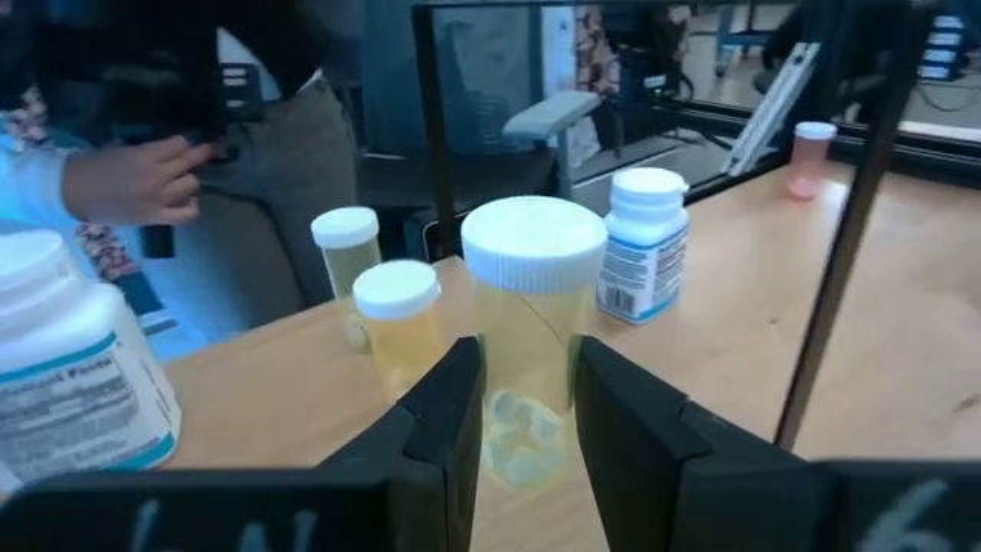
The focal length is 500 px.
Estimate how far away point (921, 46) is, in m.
0.088
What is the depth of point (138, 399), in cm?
16.7
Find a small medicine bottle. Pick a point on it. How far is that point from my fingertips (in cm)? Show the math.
Where the fingertips would meet: at (535, 356), depth ≈ 10.9 cm
Small medicine bottle: at (396, 289), depth ≈ 15.5 cm
Ahead = object depth - fingertip depth = 15.5 - 10.9 = 4.6 cm
Right of the fingertips ≈ -3.9 cm
Down from the fingertips ≈ -1.3 cm
Total distance = sqrt(ahead^2 + right^2 + down^2) = sqrt(4.6^2 + (-3.9)^2 + (-1.3)^2) = 6.2 cm
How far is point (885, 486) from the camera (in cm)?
3.4
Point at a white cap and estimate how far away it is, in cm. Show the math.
Position in the image: (532, 235)
Edges: (463, 245), (604, 245)
Apparent size = 604 - 463 = 141 px
True size ≈ 2.4 cm
Depth = focal length * true size / apparent size = 500 * 2.4 / 141 = 8.5 cm
